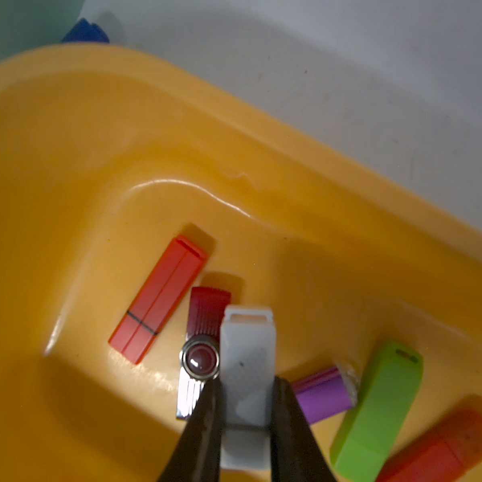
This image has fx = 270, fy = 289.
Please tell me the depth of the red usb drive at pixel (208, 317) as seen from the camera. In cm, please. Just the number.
11.6
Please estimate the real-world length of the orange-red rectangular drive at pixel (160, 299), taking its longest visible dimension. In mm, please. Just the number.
56
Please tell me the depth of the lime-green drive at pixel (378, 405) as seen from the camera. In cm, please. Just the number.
11.3
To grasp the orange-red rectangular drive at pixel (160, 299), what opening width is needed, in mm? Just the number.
17
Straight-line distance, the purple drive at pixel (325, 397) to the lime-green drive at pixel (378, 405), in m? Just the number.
0.022
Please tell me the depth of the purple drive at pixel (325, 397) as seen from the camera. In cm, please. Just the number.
11.7
